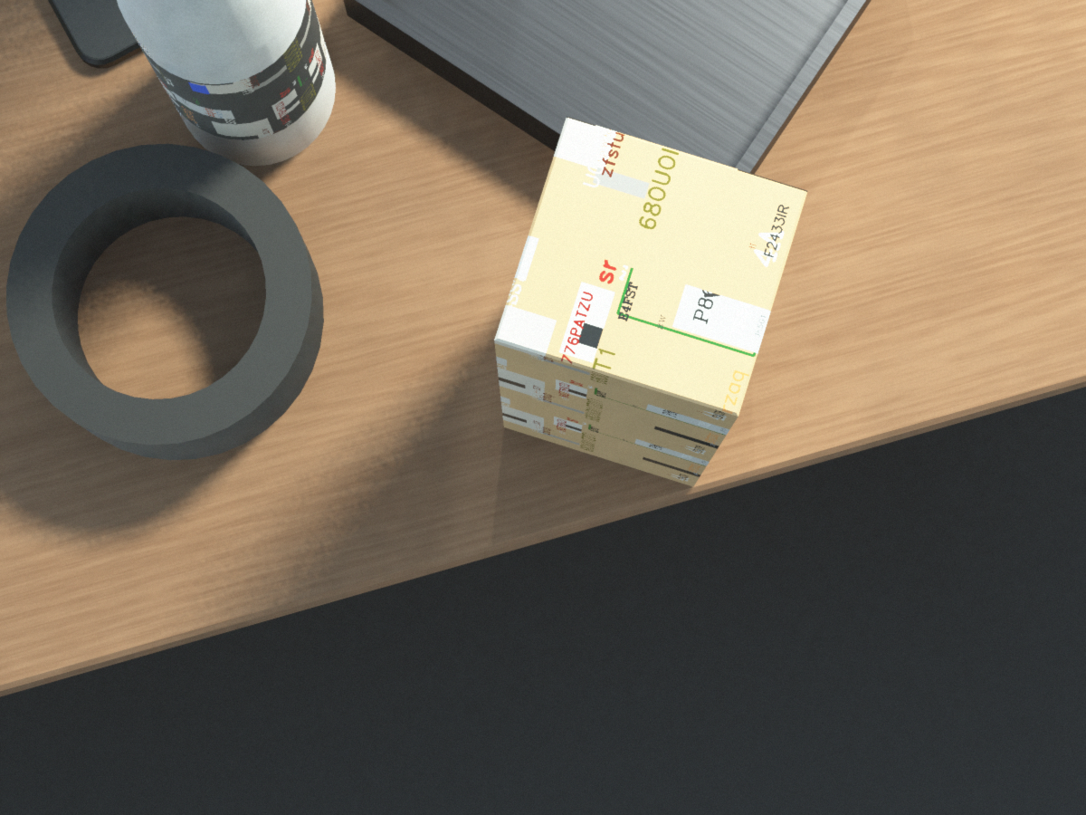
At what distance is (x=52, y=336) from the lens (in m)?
0.84

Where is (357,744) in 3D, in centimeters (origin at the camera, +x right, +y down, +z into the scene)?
(-13.1, 23.9, 169.4)

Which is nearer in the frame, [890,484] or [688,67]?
[688,67]

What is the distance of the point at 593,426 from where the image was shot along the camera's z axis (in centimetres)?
80.5

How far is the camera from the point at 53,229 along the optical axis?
0.85 metres

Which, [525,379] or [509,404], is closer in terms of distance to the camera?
[525,379]

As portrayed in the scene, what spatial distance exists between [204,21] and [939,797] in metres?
1.10

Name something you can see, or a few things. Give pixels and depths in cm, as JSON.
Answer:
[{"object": "box", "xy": [641, 301], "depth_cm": 69.0}]

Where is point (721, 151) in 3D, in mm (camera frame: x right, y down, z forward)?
(67, -96, 899)

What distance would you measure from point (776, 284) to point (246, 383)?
0.23 meters

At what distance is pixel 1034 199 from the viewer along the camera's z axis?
900 mm

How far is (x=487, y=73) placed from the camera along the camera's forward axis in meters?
0.87

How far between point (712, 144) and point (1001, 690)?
2.935 ft

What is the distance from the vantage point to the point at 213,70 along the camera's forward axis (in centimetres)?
77.1

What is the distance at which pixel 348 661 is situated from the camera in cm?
170.2

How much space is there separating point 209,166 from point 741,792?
37.32 inches

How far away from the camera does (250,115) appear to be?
83.0cm

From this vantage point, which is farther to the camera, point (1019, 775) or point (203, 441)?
point (1019, 775)
